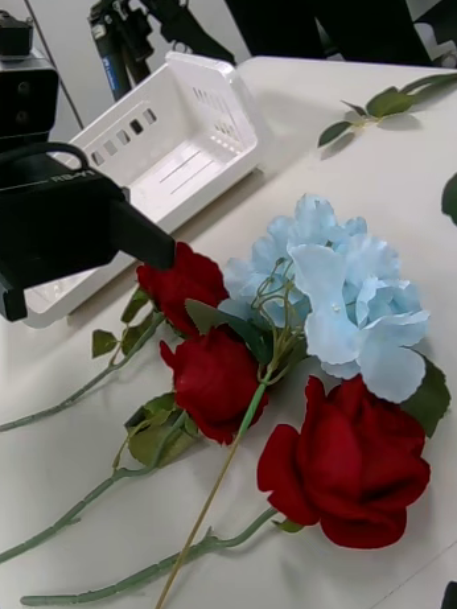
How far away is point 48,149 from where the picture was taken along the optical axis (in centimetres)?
32.2

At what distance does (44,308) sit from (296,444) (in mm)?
442

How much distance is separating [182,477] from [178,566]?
6.6 cm

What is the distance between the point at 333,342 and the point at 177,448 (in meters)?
0.17

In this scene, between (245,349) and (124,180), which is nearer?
(245,349)

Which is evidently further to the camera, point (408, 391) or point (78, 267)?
point (78, 267)

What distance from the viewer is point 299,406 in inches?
14.31

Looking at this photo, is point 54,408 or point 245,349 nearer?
point 245,349

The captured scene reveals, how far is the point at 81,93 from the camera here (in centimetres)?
218.3

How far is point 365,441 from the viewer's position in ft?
0.81

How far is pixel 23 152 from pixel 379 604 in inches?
12.39

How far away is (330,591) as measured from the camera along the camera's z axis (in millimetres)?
264

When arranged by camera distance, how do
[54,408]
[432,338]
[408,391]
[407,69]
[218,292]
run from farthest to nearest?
[407,69] → [54,408] → [218,292] → [432,338] → [408,391]

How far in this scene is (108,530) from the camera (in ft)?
1.22

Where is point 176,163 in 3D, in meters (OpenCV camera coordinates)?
(-0.079, -0.211, 0.792)

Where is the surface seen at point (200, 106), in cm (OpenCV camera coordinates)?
(-4.0, -27.6, 74.6)

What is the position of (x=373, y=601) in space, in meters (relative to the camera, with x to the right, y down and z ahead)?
(0.073, 0.149, 0.251)

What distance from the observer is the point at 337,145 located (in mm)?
588

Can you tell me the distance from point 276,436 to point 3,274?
0.550ft

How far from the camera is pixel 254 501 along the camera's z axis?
0.33m

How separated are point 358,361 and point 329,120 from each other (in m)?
0.45

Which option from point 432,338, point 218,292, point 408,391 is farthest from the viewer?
point 218,292

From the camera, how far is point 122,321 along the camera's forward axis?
21.58 inches
